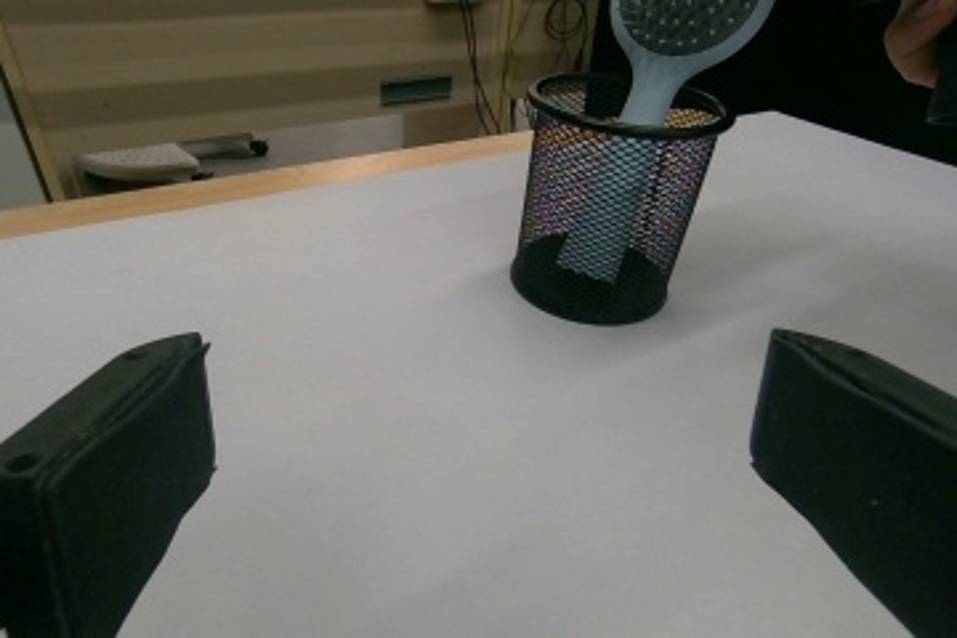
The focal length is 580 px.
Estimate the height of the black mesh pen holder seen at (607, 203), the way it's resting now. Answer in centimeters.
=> Approximately 9.7 cm
